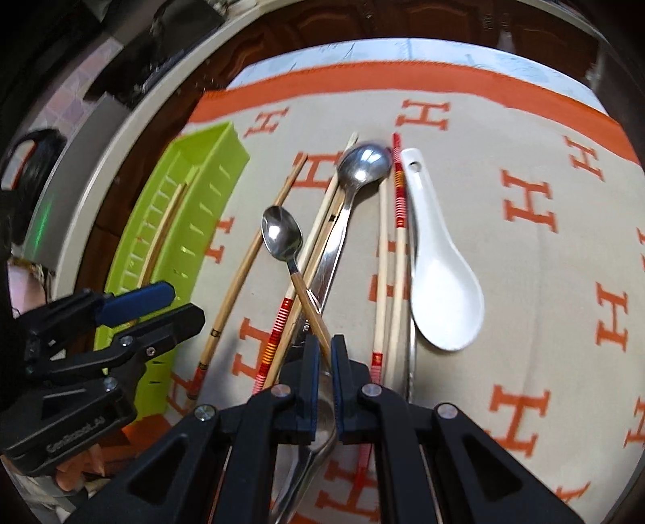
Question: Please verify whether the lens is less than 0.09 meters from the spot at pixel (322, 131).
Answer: no

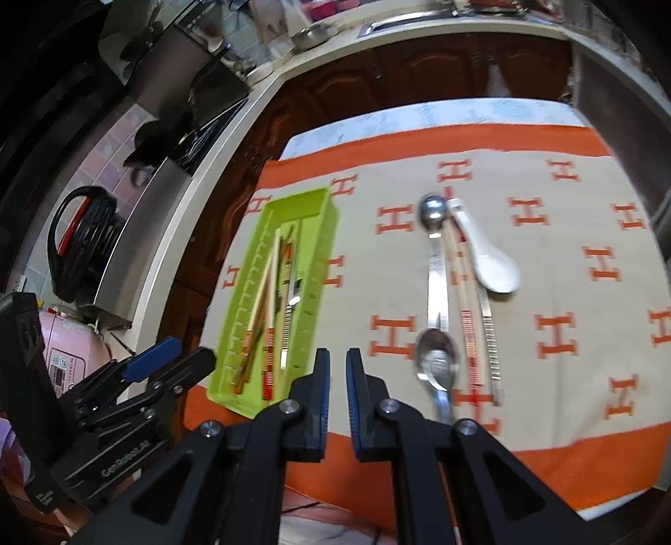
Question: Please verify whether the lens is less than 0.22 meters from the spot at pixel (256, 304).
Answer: no

